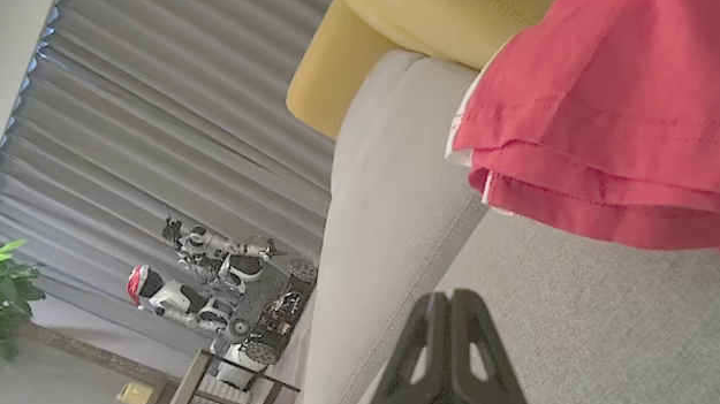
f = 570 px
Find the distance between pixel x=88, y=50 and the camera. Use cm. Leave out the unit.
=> 377.1
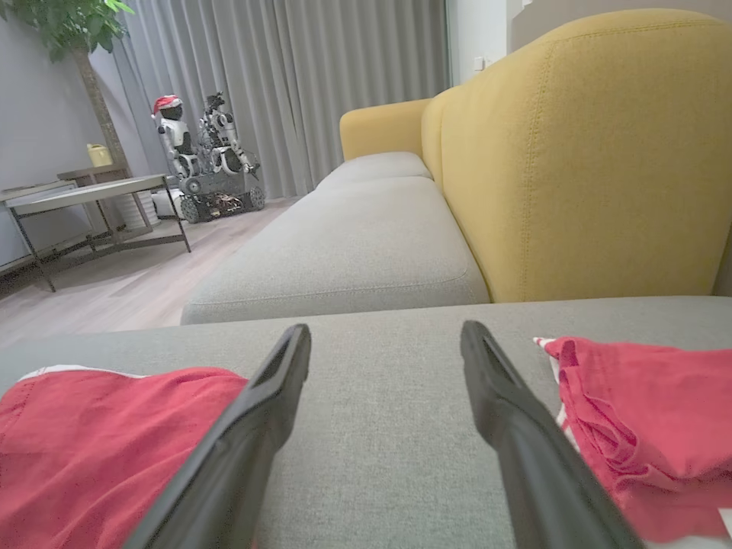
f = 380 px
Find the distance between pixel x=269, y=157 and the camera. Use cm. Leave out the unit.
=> 378.2
